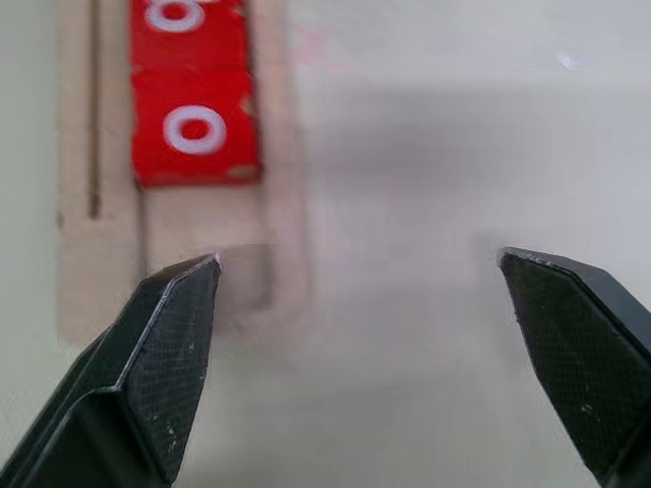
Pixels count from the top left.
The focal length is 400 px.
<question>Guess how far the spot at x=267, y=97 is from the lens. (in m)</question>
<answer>0.123 m</answer>
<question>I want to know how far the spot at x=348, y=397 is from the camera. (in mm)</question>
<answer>107 mm</answer>
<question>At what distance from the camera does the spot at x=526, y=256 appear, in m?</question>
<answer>0.090 m</answer>
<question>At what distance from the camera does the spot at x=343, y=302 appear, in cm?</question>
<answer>11.3 cm</answer>
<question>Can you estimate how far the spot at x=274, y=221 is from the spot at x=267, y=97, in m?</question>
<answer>0.040 m</answer>
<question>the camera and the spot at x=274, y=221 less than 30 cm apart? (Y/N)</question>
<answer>Y</answer>
